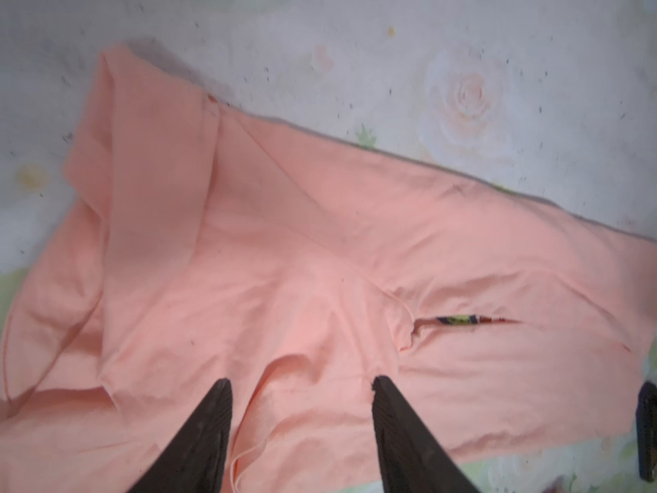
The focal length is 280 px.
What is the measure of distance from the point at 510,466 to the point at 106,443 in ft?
1.29

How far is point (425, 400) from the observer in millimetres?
259

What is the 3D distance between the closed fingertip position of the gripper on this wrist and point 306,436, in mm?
141

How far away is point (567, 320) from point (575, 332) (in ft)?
0.10

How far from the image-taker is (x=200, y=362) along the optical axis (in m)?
0.16

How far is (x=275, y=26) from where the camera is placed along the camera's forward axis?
0.557 ft

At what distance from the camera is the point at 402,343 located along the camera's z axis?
0.718ft

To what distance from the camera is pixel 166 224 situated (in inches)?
5.38

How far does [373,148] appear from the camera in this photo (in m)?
0.21

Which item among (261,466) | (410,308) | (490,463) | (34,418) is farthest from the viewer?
(490,463)

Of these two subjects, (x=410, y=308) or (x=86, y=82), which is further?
(x=410, y=308)

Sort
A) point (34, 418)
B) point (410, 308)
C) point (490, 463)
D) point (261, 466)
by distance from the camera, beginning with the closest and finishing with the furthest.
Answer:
point (34, 418) → point (261, 466) → point (410, 308) → point (490, 463)

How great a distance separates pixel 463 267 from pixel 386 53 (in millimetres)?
178

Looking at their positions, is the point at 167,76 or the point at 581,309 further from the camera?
the point at 581,309

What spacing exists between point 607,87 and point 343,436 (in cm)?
41.7

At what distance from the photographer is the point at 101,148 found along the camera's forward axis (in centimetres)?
12.3

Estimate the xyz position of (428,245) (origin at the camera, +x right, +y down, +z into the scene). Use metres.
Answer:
(0.082, -0.002, 0.240)

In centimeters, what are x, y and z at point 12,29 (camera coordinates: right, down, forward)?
(-15.6, -10.0, 11.9)

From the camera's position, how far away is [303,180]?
18.8cm

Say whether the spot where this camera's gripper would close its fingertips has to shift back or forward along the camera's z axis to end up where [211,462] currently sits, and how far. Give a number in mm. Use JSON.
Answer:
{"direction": "back", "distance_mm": 28}

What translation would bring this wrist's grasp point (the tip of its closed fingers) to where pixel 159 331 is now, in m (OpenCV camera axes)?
(-0.086, -0.004, 0.054)

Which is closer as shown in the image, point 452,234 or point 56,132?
point 56,132

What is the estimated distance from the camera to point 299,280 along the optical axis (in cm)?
18.2

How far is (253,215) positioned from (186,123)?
5.9cm

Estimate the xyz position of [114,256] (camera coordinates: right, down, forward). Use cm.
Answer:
(-10.3, 0.4, 12.4)

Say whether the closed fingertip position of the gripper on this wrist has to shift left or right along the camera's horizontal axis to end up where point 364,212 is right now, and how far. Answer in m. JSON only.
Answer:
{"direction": "right", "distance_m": 0.035}

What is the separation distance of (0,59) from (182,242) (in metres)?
0.12
